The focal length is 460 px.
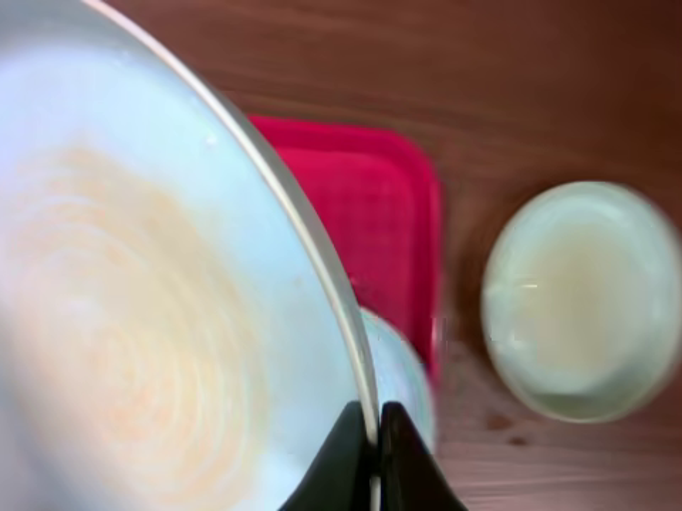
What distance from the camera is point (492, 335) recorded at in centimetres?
33.8

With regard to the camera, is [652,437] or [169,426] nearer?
[169,426]

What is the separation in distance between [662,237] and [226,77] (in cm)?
36.5

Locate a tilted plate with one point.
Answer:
(108, 312)

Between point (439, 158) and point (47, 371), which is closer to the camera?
point (47, 371)

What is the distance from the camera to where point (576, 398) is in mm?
359

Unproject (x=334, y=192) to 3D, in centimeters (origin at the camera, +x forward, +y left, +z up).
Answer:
(32.0, 0.4, 4.4)

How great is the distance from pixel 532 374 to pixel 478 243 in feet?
0.36

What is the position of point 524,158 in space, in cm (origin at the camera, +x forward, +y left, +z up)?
(35.3, -14.6, 7.7)

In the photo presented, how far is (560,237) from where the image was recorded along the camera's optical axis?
35.5 cm

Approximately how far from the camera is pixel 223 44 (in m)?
0.31

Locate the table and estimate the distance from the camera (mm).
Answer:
[635,85], 379 mm

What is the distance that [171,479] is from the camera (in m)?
0.14

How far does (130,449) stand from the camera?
0.15m

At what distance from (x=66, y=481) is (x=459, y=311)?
10.17 inches

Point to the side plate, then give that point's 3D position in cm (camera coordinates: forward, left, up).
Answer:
[584, 297], at (36.2, -19.9, -3.4)

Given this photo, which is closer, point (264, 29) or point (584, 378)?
point (264, 29)

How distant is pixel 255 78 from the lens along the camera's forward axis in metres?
0.31

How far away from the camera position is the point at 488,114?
347mm

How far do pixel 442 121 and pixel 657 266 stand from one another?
0.734ft
